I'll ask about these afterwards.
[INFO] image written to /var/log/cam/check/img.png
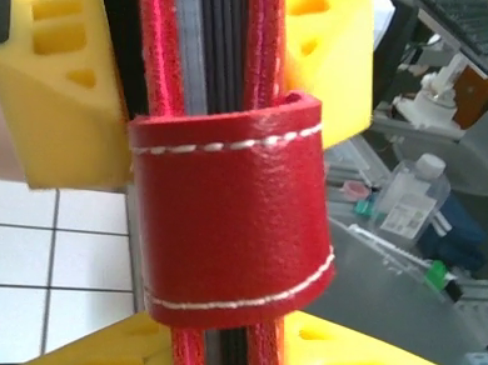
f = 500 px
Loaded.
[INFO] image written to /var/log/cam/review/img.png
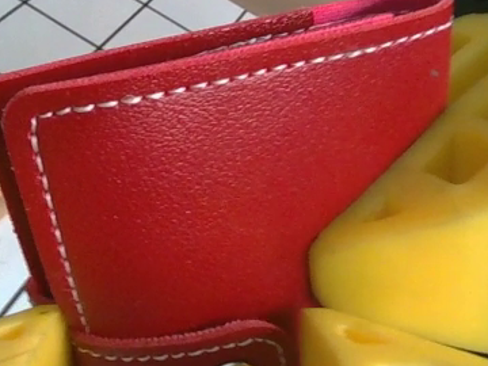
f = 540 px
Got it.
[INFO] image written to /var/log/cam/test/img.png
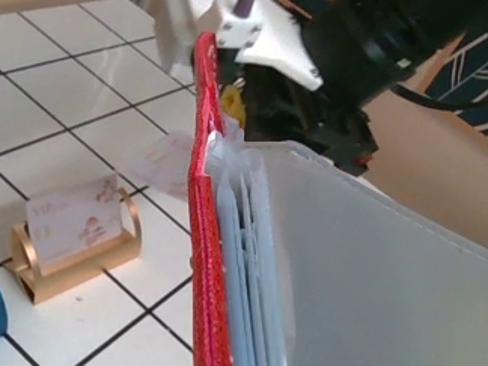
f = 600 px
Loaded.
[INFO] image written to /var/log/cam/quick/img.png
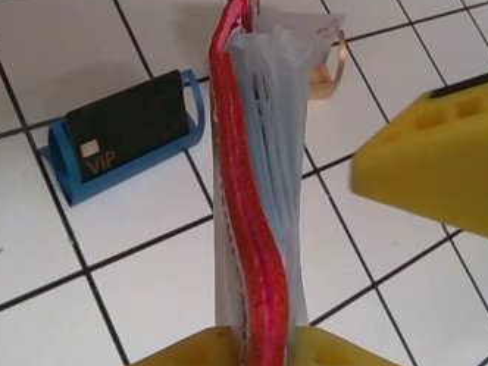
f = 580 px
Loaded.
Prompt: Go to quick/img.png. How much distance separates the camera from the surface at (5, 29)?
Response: About 0.391 m

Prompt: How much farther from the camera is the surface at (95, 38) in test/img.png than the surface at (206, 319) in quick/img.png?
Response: 0.363 m

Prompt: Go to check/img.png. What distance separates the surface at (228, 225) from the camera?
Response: About 0.056 m

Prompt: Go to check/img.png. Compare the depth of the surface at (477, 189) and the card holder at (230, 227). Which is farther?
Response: The surface at (477, 189)

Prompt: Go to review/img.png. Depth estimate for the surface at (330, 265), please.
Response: About 0.093 m

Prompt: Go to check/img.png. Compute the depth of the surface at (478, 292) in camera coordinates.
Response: About 0.821 m

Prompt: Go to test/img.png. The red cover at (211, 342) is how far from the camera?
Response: About 0.068 m

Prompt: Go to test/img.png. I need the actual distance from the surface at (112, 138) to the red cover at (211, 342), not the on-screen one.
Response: About 0.567 m

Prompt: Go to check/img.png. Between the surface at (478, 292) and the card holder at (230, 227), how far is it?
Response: About 0.870 m

